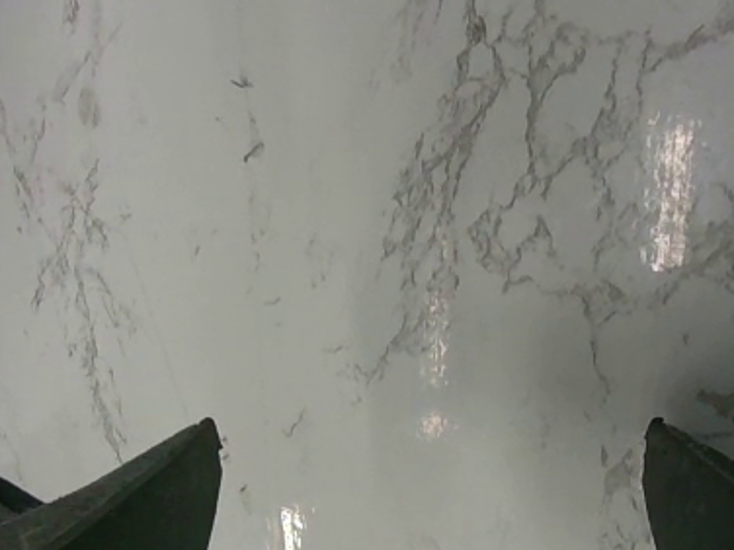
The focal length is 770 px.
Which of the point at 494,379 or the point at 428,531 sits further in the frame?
the point at 428,531

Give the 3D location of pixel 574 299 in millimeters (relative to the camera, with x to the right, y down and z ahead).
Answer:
(43, 5, 154)

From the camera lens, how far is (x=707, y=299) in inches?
5.34

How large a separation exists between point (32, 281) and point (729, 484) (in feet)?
0.932

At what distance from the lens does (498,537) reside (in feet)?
0.580

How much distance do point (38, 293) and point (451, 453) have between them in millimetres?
203

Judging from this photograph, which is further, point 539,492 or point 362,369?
point 362,369

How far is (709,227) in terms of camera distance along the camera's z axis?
134 mm

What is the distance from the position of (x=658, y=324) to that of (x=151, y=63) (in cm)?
17.0

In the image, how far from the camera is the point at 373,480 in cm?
20.3

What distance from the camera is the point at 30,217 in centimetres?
30.8

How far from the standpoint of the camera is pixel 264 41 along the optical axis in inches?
8.04

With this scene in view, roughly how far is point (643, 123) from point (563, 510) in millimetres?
84

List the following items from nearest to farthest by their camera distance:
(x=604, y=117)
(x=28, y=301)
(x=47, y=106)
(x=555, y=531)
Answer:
(x=604, y=117), (x=555, y=531), (x=47, y=106), (x=28, y=301)

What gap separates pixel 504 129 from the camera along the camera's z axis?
0.160m

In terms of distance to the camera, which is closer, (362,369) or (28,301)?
(362,369)

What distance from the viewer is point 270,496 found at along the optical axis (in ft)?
0.770

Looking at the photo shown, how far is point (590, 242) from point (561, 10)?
4.5 cm

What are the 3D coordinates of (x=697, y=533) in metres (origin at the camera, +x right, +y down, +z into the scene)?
(0.051, 0.040, 0.111)

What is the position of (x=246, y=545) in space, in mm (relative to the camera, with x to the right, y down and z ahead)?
(-39, 89, 248)

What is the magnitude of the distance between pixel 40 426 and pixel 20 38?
15.7cm

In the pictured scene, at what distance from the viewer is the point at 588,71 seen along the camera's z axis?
0.146m

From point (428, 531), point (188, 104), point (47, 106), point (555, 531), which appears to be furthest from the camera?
point (47, 106)
